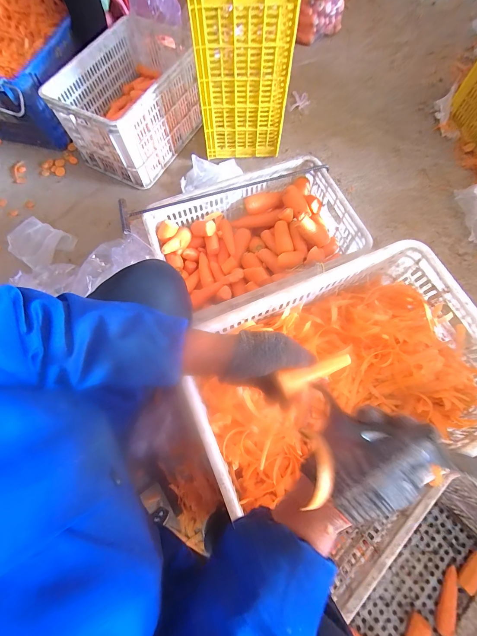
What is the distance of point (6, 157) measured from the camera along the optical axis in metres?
1.203

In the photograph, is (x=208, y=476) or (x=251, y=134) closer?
(x=208, y=476)

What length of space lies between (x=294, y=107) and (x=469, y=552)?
1.688m

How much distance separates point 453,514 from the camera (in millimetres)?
698

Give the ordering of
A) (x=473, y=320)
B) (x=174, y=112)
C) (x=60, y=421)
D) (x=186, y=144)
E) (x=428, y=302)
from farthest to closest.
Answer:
(x=186, y=144) → (x=174, y=112) → (x=428, y=302) → (x=473, y=320) → (x=60, y=421)

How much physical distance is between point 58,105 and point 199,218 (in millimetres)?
667

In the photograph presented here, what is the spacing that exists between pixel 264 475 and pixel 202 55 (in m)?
1.136

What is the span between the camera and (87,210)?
1.112 metres

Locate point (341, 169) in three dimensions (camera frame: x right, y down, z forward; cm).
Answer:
(44.0, -63.3, 112.8)

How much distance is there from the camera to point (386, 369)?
1.992ft

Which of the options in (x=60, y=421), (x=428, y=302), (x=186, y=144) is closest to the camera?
(x=60, y=421)

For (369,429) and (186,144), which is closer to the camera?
(369,429)

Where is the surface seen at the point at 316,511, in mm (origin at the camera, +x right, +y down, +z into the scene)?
(74, 185, 254)

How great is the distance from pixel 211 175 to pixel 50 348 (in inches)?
38.41

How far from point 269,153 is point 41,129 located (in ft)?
3.191

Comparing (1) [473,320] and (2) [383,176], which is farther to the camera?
(2) [383,176]

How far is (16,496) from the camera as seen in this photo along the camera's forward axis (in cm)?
18.0

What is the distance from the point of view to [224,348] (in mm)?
336

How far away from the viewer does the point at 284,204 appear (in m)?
0.820

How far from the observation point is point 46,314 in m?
0.313

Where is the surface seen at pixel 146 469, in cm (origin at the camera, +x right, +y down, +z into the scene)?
(-24.7, 40.7, 71.1)

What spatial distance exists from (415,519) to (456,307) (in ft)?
1.400

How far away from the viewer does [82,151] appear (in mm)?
1095
